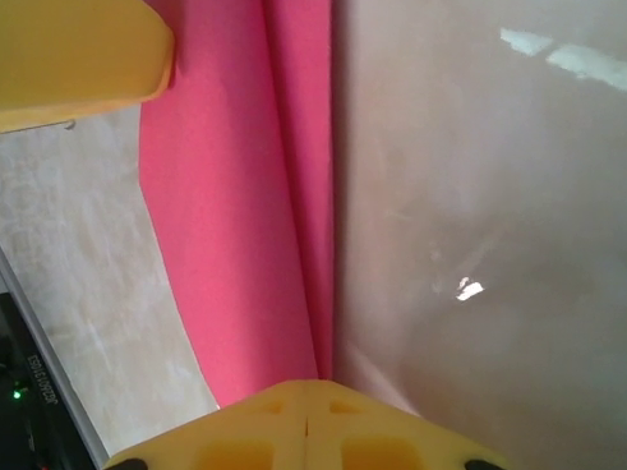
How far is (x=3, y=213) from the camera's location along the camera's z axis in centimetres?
34.1

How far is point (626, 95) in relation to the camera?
0.210ft

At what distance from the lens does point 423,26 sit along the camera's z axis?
0.277 ft

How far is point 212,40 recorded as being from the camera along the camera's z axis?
4.11 inches

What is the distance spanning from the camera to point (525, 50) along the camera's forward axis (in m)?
0.073

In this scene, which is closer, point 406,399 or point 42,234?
point 406,399

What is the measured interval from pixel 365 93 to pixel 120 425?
7.82 inches

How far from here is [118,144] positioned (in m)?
0.184

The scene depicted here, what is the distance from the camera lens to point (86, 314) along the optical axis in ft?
0.787

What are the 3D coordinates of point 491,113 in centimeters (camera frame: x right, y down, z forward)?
(2.8, -1.9, 7.8)

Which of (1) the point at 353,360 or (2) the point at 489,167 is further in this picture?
(1) the point at 353,360

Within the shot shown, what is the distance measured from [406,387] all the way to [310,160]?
0.164 feet

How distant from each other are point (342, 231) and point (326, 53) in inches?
1.44

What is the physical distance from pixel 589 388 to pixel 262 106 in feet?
0.258

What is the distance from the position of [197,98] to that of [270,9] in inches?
0.98

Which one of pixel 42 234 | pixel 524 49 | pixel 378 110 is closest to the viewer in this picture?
pixel 524 49

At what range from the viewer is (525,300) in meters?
0.079

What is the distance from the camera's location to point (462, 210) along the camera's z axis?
3.35 inches

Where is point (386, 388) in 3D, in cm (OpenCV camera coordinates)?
(1.5, 3.2, 10.5)

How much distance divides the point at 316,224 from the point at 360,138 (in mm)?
21

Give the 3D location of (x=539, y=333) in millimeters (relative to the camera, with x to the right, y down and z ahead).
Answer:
(35, 15, 78)

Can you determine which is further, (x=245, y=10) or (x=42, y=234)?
(x=42, y=234)

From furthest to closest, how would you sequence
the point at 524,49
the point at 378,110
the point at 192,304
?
the point at 192,304 > the point at 378,110 > the point at 524,49
